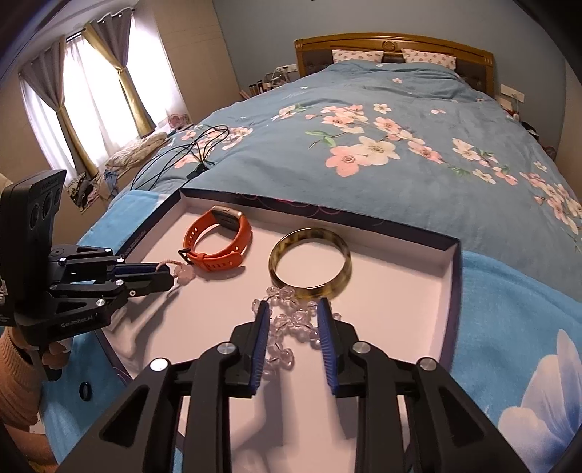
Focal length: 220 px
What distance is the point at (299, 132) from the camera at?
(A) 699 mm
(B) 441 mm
B
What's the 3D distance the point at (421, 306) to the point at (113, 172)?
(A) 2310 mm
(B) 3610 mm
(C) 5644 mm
A
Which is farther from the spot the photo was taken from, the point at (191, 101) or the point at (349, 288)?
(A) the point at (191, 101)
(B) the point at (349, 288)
A
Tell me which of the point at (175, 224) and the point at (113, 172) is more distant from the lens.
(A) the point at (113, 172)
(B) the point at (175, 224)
A
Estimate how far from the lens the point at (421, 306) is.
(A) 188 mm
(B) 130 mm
B
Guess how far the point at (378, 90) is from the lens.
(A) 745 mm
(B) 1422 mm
A
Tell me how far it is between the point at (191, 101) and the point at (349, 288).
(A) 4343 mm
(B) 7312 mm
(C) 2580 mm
C
